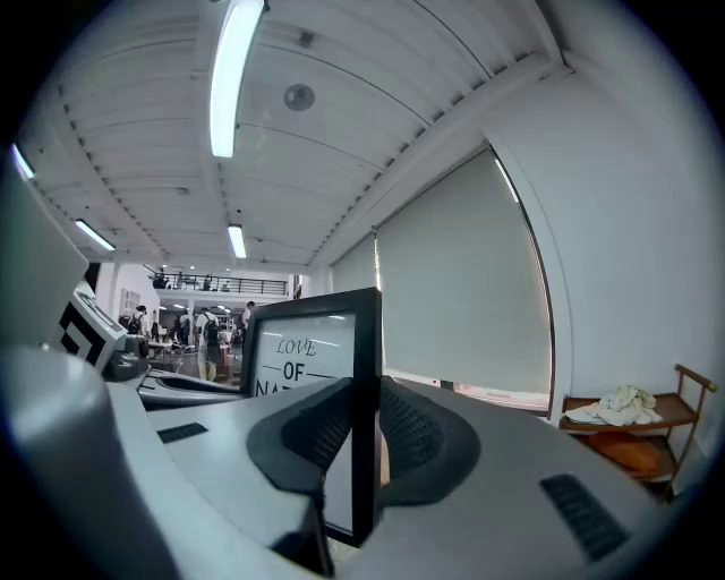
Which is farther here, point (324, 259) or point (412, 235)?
point (324, 259)

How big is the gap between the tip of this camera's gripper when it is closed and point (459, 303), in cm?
181.0

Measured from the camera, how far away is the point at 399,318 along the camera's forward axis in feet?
7.693

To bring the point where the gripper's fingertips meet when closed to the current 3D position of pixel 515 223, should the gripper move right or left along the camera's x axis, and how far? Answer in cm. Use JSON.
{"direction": "right", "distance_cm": 133.7}

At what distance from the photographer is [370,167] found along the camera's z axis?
2.098 metres

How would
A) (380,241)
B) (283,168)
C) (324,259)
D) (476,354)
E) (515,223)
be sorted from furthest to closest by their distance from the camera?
1. (324,259)
2. (380,241)
3. (283,168)
4. (476,354)
5. (515,223)

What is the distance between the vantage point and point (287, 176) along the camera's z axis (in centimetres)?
208.6

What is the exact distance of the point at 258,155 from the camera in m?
1.652

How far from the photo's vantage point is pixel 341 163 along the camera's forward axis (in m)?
2.006

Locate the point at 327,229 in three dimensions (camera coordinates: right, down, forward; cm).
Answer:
(-77.8, -132.3, 359.3)

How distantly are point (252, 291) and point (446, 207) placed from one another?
5780 millimetres

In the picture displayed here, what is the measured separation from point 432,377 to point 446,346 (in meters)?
0.450

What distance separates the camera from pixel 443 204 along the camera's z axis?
179.8 cm

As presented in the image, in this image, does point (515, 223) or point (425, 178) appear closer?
point (515, 223)

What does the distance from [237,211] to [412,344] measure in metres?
3.691

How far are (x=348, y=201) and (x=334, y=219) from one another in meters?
0.595

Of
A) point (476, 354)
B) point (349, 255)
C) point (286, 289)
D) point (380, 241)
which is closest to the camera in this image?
point (476, 354)

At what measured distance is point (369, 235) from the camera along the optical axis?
3092 mm

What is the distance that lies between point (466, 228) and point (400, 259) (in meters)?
1.010

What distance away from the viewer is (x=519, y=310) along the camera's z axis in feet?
3.684

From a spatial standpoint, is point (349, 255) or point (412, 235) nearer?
point (412, 235)

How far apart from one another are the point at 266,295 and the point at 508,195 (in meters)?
6.116

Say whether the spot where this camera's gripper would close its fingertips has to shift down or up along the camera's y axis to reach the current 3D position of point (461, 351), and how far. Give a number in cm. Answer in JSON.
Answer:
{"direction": "down", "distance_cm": 57.7}

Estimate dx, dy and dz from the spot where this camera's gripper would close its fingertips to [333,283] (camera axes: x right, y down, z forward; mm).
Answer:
(-774, -209, 4326)

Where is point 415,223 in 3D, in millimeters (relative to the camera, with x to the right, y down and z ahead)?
(697, -891, 2173)

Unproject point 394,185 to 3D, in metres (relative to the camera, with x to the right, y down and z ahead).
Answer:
(0.429, -1.435, 2.118)

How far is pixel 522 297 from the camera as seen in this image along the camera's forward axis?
110.6 cm
